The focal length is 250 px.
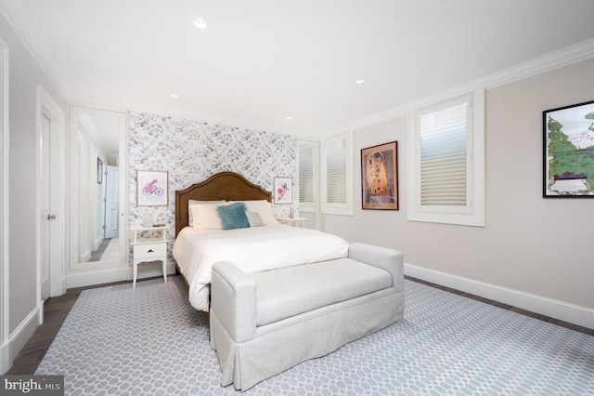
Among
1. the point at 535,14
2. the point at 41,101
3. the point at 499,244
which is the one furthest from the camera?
the point at 499,244

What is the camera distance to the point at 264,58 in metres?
2.48

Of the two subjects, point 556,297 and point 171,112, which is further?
point 171,112

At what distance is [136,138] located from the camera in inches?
143

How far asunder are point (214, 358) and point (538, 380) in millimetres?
2158

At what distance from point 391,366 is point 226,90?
10.9 ft

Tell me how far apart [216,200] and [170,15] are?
2.66 metres

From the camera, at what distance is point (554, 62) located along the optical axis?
2.44 m

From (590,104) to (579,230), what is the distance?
113 cm

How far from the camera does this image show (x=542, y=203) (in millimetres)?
2537

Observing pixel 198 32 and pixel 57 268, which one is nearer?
pixel 198 32

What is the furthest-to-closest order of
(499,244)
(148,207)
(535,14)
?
(148,207) > (499,244) > (535,14)

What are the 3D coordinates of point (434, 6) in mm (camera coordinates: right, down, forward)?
(998, -1381, 1826)

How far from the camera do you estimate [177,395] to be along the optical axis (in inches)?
58.3

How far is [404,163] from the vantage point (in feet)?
12.5

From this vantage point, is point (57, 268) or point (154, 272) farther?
point (154, 272)

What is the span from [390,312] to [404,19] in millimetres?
2441

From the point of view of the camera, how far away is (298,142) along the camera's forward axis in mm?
5258

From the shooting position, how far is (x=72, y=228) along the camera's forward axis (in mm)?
3283

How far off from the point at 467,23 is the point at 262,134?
337 cm

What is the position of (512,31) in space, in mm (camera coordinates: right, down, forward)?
(1789, -1381, 2090)

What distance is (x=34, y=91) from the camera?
2279 mm

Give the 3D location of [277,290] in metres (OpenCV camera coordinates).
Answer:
(-0.14, 0.67, 1.83)
